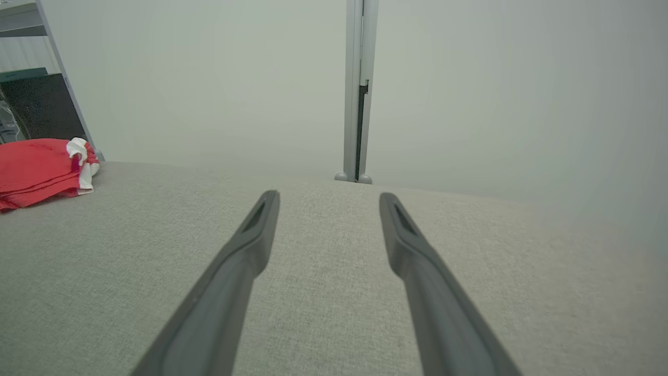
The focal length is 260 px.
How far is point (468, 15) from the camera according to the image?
1.693 feet

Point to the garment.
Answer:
[42,169]

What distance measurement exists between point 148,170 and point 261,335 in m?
0.457

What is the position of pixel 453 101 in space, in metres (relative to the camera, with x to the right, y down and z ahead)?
(0.285, -0.199, 0.599)

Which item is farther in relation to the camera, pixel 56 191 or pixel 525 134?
pixel 525 134

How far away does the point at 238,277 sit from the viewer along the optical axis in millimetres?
69

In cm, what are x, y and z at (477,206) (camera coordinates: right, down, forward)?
(21.8, 3.1, 38.3)

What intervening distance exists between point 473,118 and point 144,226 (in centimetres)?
67.6

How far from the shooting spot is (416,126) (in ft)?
2.128

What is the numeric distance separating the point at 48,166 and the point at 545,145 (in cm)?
99.9

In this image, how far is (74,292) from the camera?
230mm

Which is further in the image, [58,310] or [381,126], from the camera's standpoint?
[381,126]

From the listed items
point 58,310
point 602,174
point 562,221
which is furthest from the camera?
point 602,174

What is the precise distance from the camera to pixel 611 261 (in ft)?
0.898

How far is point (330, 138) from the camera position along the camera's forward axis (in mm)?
716

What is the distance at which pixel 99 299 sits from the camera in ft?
0.738

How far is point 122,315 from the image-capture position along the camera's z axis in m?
0.213

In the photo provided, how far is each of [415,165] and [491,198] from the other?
30.6cm
